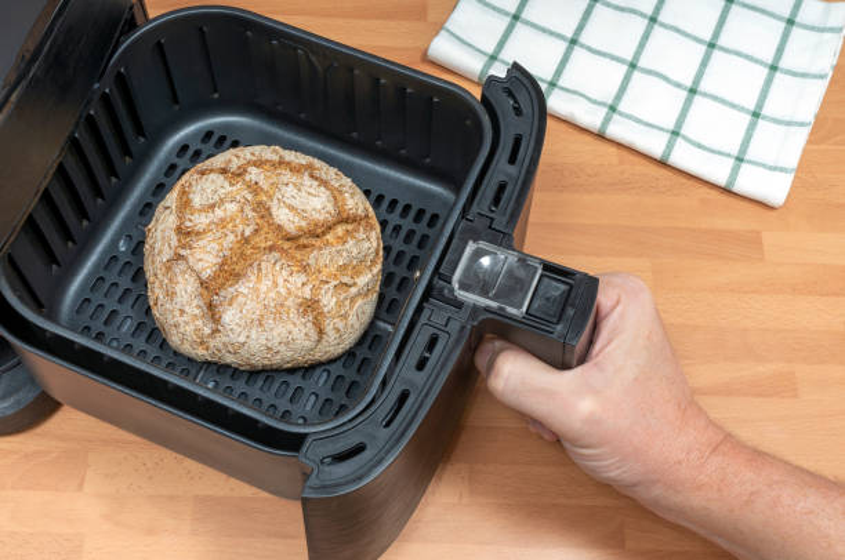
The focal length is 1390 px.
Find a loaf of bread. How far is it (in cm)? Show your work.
Position in the image: (263, 260)
Edge pixels: (144, 265), (379, 254)
Size in the image = √((379 - 144)² + (265 - 254)²) = 235 px
Actual size ≈ 16.3 cm
Distance from the camera = focal length × actual size / size in the image = 1390 × 16.3 / 235 = 96.4 cm
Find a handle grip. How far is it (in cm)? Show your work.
Position in the image: (529, 301)
Edge pixels: (460, 261), (591, 340)
Size in the image = √((591 - 460)² + (340 - 261)²) = 153 px
Actual size ≈ 9.6 cm
Distance from the camera = focal length × actual size / size in the image = 1390 × 9.6 / 153 = 87.2 cm
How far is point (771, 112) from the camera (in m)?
1.154
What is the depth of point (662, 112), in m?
1.149
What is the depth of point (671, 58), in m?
1.175
